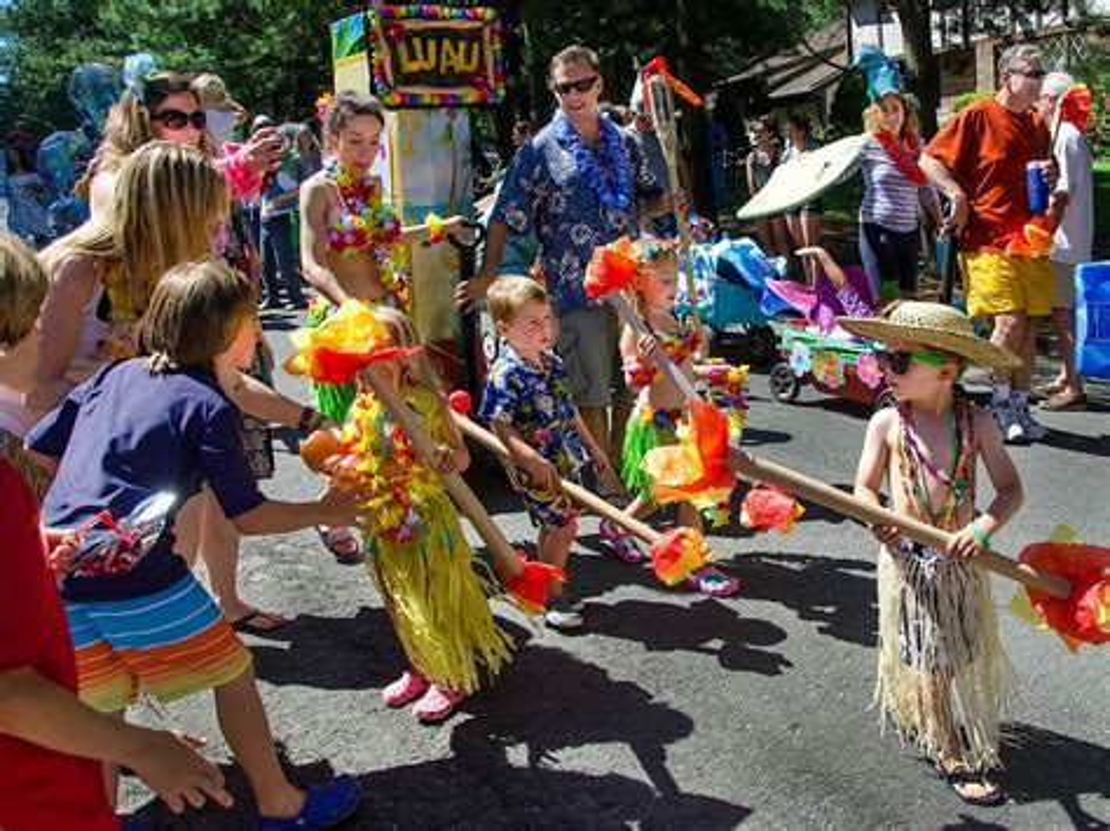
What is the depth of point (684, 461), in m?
2.793
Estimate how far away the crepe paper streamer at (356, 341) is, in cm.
302.9
